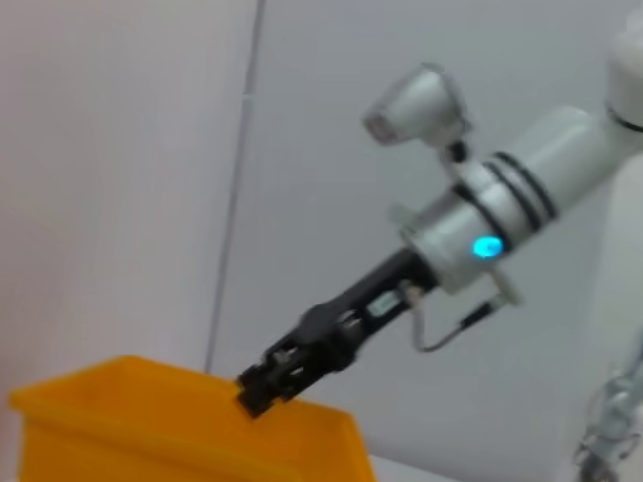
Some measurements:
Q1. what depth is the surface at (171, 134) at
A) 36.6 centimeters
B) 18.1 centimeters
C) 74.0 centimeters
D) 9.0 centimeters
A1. C)

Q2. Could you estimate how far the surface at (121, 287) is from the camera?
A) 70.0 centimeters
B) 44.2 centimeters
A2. A)

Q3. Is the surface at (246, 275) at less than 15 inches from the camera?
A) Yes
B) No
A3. B)

